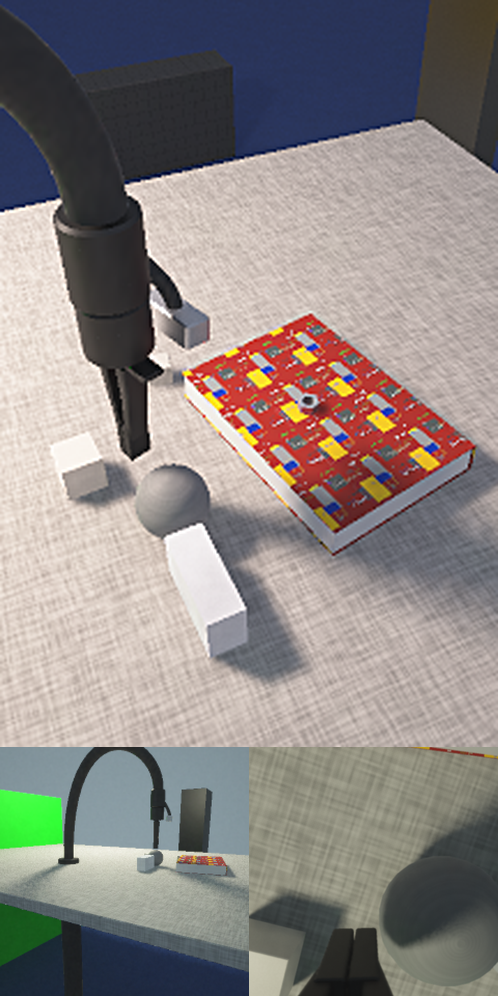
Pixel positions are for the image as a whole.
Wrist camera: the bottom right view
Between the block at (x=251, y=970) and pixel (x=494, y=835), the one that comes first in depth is the block at (x=251, y=970).
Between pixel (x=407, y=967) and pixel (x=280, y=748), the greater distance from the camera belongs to pixel (x=280, y=748).
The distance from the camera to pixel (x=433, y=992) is 0.19 metres.
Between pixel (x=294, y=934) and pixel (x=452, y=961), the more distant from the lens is pixel (x=294, y=934).
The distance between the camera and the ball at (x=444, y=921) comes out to 0.12 metres.
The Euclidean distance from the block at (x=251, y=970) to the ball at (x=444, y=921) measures 0.10 metres.
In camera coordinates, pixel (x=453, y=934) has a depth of 0.12 metres.
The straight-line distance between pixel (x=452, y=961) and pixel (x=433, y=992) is 0.09 metres.
